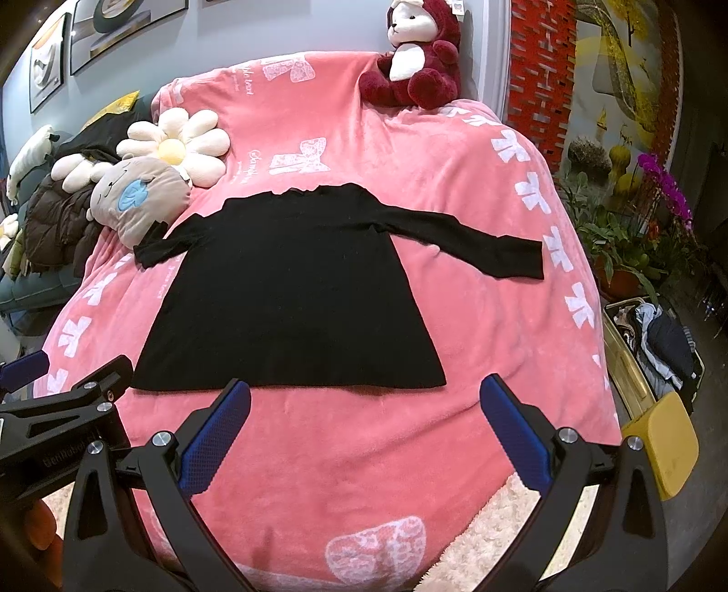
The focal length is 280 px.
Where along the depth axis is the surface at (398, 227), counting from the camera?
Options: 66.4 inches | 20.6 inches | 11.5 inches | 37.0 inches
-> 20.6 inches
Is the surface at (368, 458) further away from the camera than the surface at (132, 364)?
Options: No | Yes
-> No
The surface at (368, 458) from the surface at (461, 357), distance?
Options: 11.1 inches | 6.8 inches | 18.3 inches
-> 6.8 inches
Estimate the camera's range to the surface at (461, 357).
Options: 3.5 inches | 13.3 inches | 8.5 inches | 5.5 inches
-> 13.3 inches
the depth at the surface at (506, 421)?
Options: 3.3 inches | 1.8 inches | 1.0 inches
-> 3.3 inches
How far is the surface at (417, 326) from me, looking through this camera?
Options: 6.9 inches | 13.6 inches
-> 13.6 inches
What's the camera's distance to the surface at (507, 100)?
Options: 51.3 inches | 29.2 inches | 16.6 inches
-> 29.2 inches
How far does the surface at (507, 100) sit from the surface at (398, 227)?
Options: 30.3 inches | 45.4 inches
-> 30.3 inches
